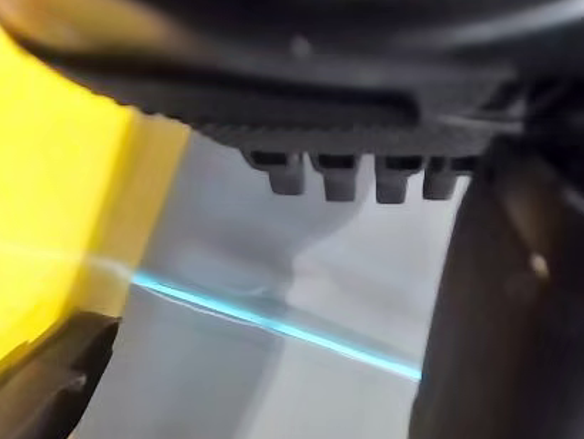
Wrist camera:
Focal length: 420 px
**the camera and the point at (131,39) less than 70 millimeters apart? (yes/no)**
yes

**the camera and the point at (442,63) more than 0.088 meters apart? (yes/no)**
no

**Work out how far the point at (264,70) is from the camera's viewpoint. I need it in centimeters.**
5.3 centimeters, roughly.

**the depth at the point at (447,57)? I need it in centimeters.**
Estimated at 4.8 centimeters.

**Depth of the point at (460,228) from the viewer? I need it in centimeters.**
Roughly 6.3 centimeters.

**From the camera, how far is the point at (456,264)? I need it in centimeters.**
Around 6.3 centimeters.

